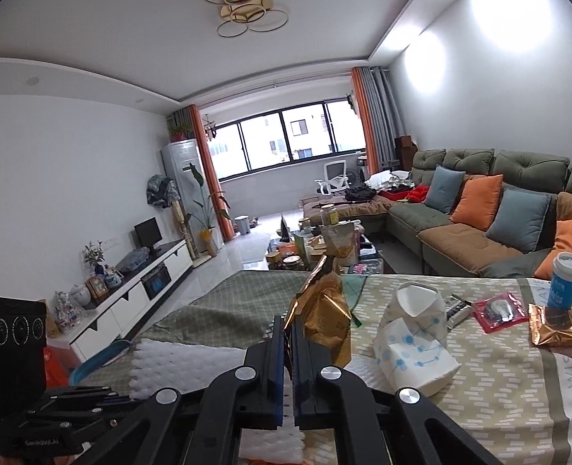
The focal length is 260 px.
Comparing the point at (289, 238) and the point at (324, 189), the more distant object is the point at (324, 189).
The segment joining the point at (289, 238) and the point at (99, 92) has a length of 2.45 meters.
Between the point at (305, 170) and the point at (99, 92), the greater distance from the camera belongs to the point at (305, 170).
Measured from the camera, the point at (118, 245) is 2.10 meters away.
